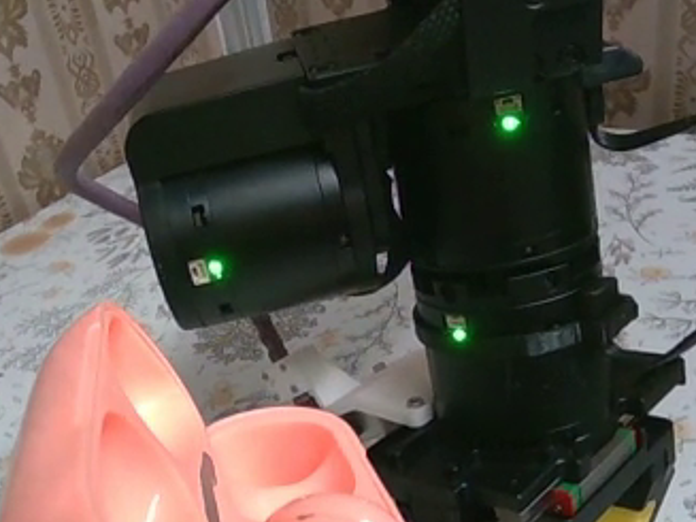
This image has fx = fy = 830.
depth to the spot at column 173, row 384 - 10.5 cm
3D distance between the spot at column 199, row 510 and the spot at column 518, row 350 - 17.0 cm
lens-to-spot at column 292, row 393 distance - 30.9 cm
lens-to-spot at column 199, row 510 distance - 7.7 cm
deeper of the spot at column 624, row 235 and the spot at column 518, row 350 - the spot at column 624, row 235
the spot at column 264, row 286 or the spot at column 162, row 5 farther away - the spot at column 162, row 5
